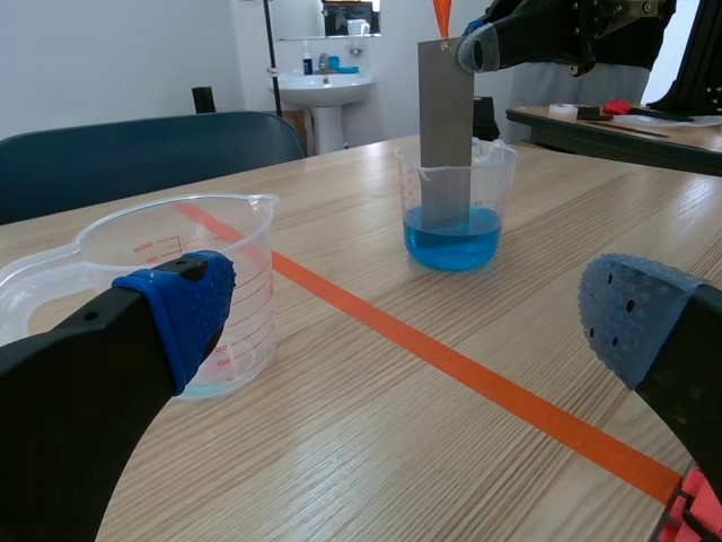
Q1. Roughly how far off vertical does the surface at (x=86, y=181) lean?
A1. 30 degrees.

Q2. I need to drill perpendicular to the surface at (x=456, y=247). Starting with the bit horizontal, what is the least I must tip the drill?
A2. 5 degrees.

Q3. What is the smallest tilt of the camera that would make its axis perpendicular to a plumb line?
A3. 27 degrees.

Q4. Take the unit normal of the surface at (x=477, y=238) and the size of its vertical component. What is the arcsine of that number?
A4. 2 degrees.

